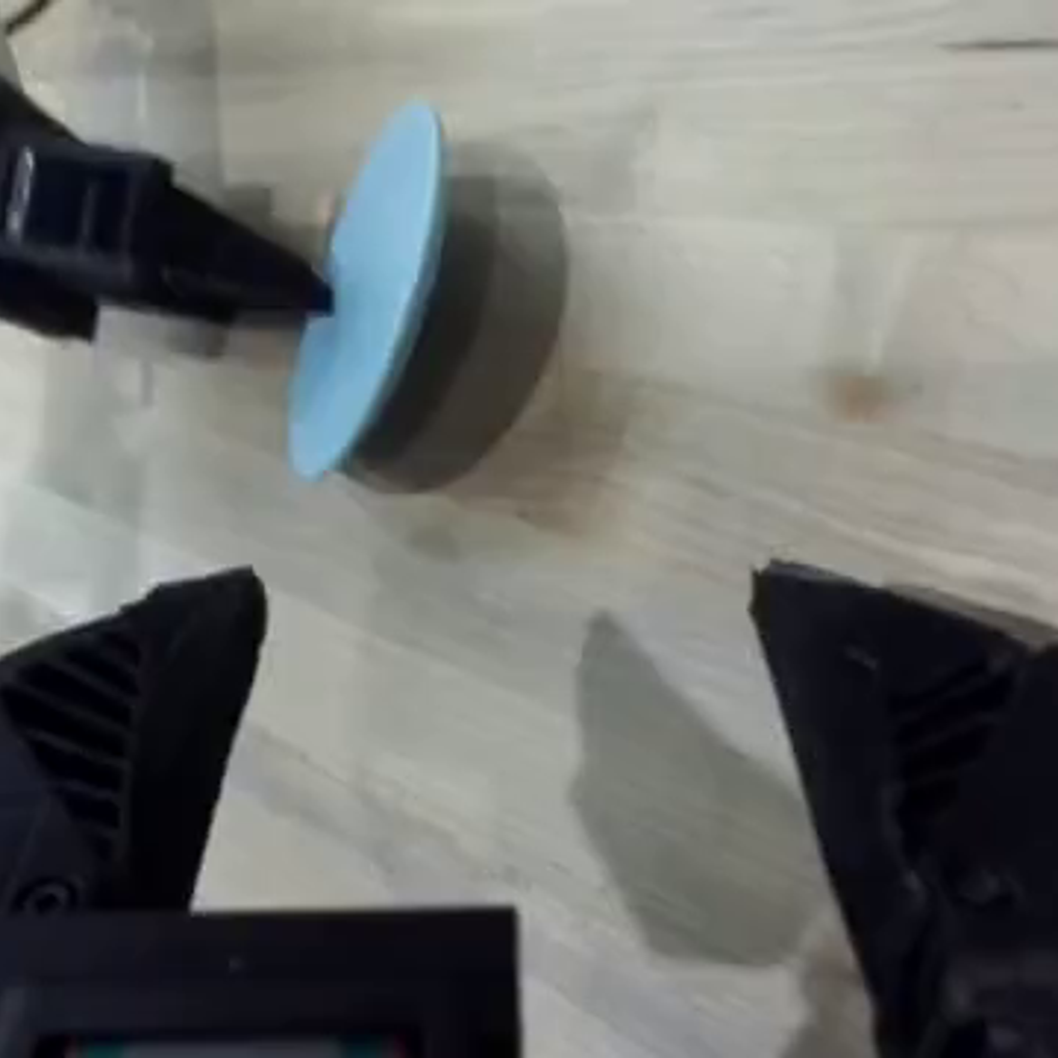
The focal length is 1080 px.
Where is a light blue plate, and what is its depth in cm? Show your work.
Pixel: (386, 236)
Edges: (322, 476), (425, 105)
Apparent span = √((425 - 322)² + (476 - 105)²) = 385 px
Real span ≈ 10.7 cm
Depth = focal length · real span / apparent span = 1080 · 10.7 / 385 = 30.0 cm
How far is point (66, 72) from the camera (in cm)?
51.4
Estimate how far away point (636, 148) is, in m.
0.305
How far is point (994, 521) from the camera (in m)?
0.232
